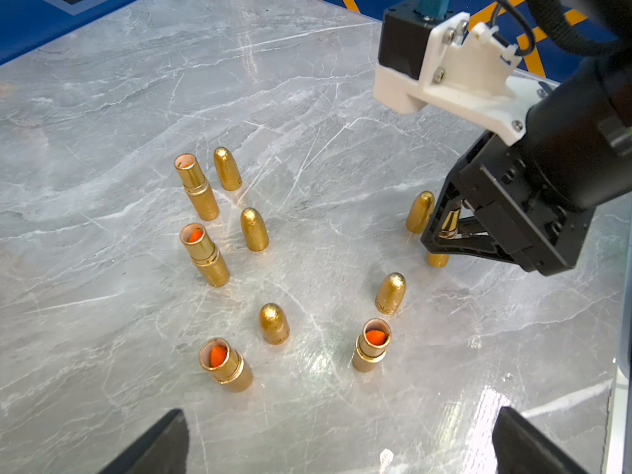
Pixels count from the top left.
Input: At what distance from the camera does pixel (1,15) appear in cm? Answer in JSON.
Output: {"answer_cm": 44.3}
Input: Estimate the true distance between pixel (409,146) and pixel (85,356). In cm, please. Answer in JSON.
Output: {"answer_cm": 33.0}
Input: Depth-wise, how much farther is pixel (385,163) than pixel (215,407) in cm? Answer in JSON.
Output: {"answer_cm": 11.3}
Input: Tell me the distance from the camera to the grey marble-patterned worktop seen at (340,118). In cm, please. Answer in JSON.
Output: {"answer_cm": 36.2}
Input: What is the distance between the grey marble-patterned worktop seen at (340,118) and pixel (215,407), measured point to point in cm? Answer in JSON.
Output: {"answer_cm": 29.3}
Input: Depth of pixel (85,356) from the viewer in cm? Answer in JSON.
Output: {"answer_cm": 23.3}
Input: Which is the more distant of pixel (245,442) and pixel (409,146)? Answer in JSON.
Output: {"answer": "pixel (409,146)"}
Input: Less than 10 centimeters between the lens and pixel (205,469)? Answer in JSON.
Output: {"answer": false}
